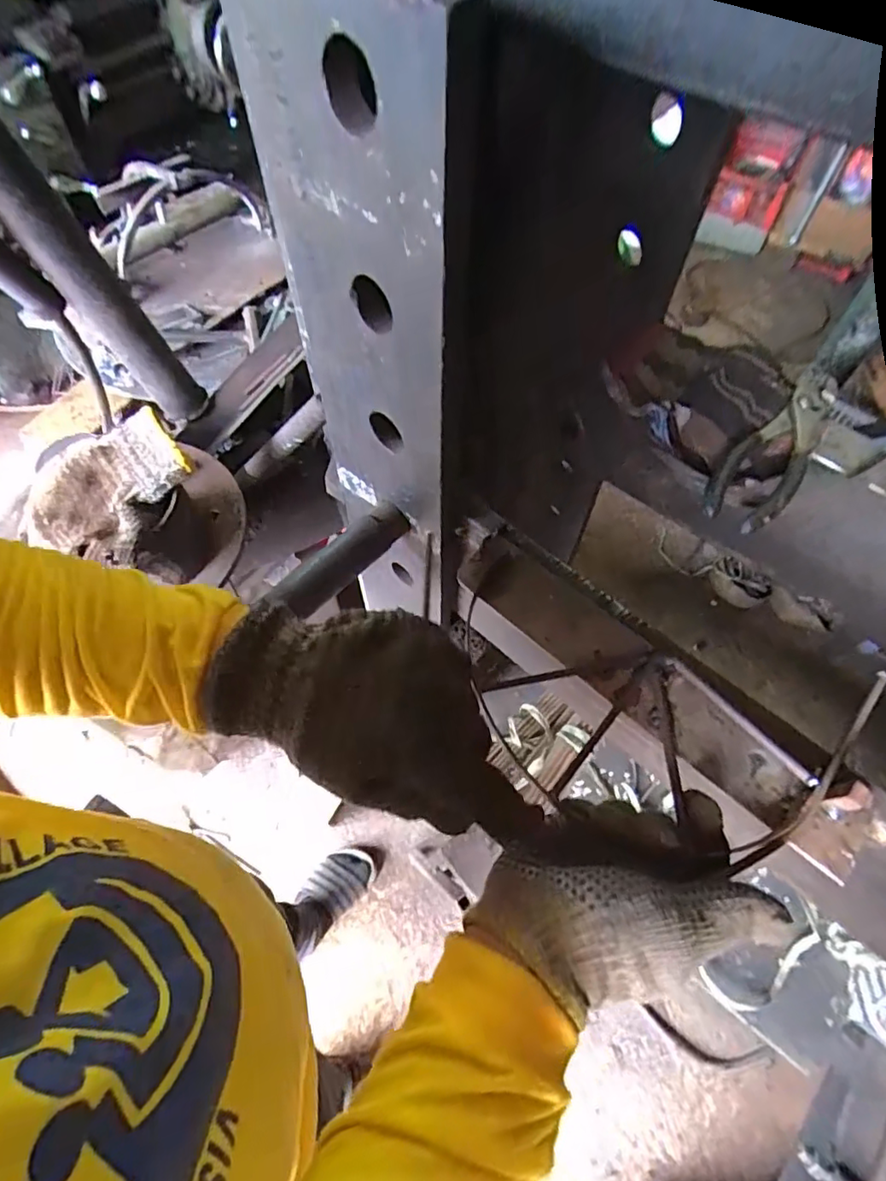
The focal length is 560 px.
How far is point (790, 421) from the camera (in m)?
0.44
